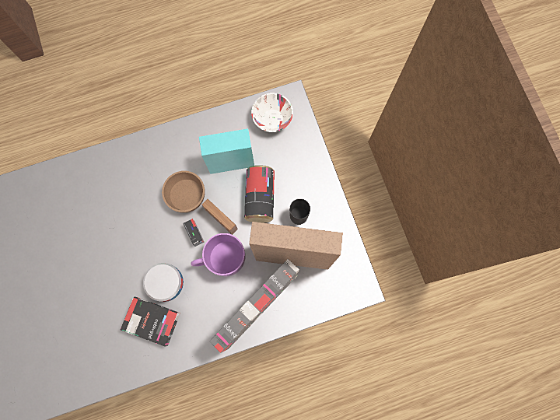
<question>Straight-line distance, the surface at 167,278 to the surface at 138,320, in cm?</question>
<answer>about 10.9 cm</answer>
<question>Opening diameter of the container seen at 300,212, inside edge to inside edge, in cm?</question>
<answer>about 4.4 cm</answer>
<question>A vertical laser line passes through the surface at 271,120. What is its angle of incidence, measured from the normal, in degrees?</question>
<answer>about 0°</answer>
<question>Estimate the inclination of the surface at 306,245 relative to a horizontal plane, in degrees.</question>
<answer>about 0°</answer>
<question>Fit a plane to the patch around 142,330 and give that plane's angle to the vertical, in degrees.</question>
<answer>about 90°</answer>
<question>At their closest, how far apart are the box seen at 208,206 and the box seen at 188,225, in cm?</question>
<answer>about 3.6 cm</answer>
